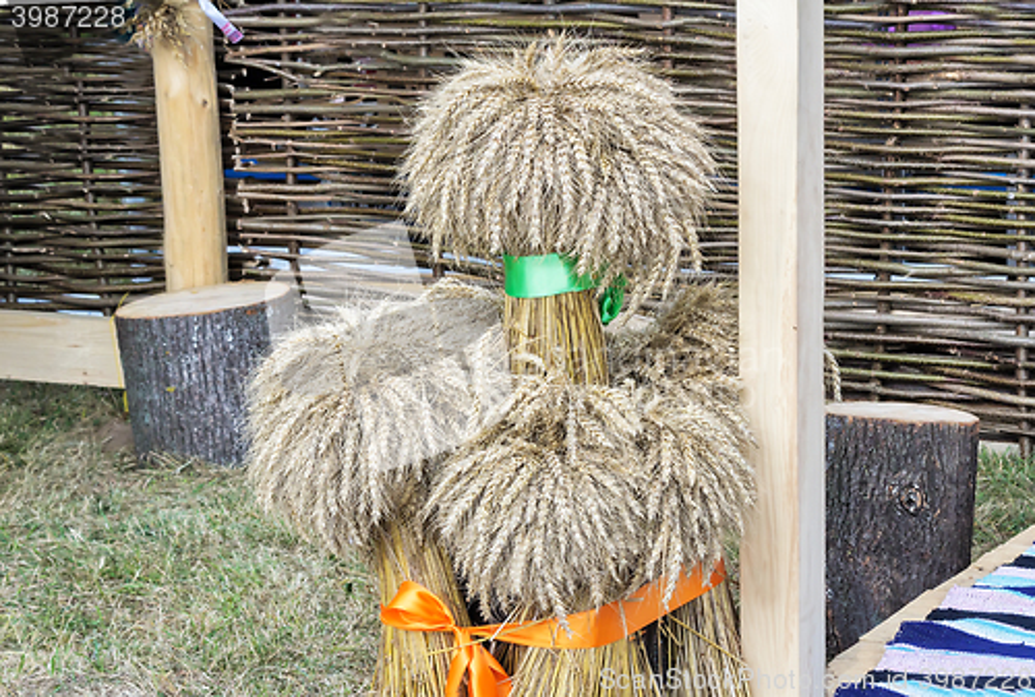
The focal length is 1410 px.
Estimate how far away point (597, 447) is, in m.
2.03
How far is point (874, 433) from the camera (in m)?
2.85
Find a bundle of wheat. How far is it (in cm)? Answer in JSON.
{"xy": [582, 441], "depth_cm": 202.6}
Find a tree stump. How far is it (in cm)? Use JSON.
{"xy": [893, 509], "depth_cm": 287.4}
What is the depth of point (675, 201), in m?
2.01
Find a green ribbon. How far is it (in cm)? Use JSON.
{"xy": [557, 282], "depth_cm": 210.8}
